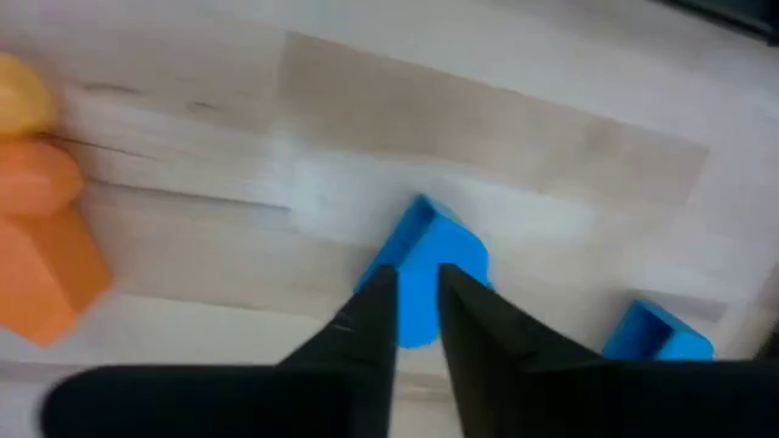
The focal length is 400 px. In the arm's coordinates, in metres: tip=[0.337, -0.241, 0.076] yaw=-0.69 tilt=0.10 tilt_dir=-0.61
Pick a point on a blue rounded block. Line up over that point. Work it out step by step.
Blue rounded block: at (425, 237)
Going straight down, the gripper lands at: (392, 193)
Error right in the picture ≈ 0.011 m
Error up in the picture ≈ -0.010 m
Picture right, in the arm's axes = (cos(yaw), sin(yaw)) = (cos(-0.69), sin(-0.69)) = (0.771, -0.637)
Picture up, in the arm's axes = (-sin(yaw), cos(yaw)) = (0.637, 0.771)
Move = error right × picture right + error up × picture up = 0.011 × (0.771, -0.637) + (-0.010) × (0.637, 0.771) = (0.002, -0.015) m
New position = tip + move = (0.337, -0.241) + (0.002, -0.015) = (0.339, -0.256) m
Distance to move = √(0.002² + (-0.015)²) = 0.015 m
Already lined up (within 0.02 m)? 0.015 < 0.02, so yes
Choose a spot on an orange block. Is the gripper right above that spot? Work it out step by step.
Orange block: at (44, 243)
Going straight down, the gripper lands at: (392, 193)
Error right in the picture ≈ -0.133 m
Error up in the picture ≈ -0.005 m
Picture right, in the arm's axes = (cos(yaw), sin(yaw)) = (cos(-0.69), sin(-0.69)) = (0.771, -0.637)
Picture up, in the arm's axes = (-sin(yaw), cos(yaw)) = (0.637, 0.771)
Move = error right × picture right + error up × picture up = -0.133 × (0.771, -0.637) + (-0.005) × (0.637, 0.771) = (-0.106, 0.081) m
New position = tip + move = (0.337, -0.241) + (-0.106, 0.081) = (0.231, -0.160) m
Distance to move = √((-0.106)² + 0.081²) = 0.133 m
Lined up (within 0.02 m)? 0.133 ≥ 0.02, so no
